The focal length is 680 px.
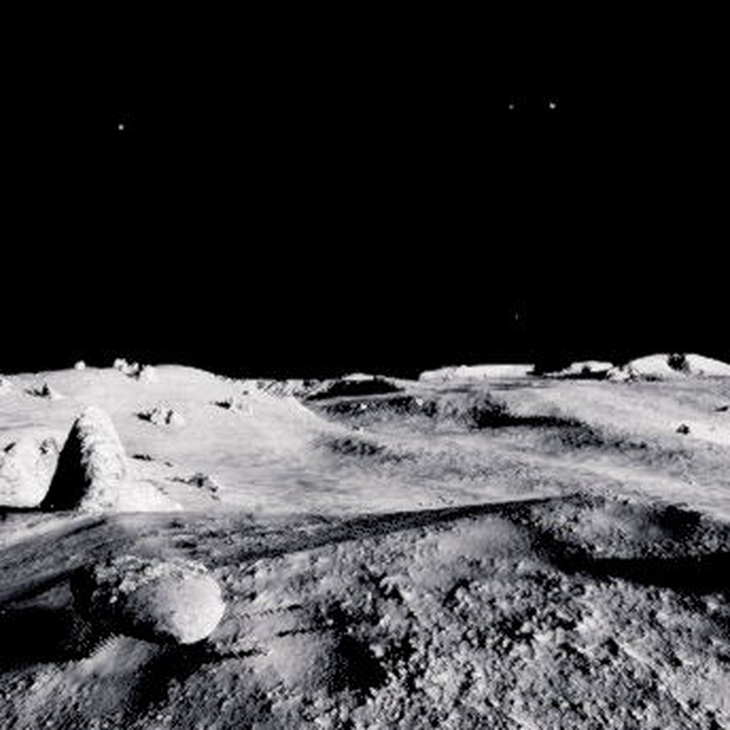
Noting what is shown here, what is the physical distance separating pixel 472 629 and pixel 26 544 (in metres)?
5.13

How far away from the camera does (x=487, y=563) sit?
5200 millimetres

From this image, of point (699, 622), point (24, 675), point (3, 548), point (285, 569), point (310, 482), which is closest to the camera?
point (24, 675)

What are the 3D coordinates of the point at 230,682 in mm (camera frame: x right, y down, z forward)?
(-746, 1692, 3674)

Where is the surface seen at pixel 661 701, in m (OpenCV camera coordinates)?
(1.37, 1.60, 3.61)

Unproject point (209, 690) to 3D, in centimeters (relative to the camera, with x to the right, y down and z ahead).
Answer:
(-85, 172, 363)

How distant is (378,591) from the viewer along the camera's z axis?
15.4 ft

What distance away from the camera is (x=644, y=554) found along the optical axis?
5.41 m

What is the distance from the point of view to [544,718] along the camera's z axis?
3.43m

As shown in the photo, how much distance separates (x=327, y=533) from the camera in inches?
290

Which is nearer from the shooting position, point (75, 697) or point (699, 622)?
point (75, 697)

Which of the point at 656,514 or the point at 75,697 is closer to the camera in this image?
the point at 75,697

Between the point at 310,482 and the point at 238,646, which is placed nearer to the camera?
the point at 238,646

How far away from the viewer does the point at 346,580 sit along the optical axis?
4862 mm

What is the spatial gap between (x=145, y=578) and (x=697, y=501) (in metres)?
5.35

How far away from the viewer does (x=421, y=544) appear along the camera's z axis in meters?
5.55

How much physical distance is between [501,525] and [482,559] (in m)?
0.77

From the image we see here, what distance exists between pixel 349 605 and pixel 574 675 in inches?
53.6

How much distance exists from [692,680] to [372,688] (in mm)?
1607

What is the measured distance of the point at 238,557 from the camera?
573 centimetres

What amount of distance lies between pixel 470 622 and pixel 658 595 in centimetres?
131

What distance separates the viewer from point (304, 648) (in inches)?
156

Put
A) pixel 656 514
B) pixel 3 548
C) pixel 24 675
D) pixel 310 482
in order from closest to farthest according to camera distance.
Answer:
pixel 24 675 < pixel 656 514 < pixel 3 548 < pixel 310 482
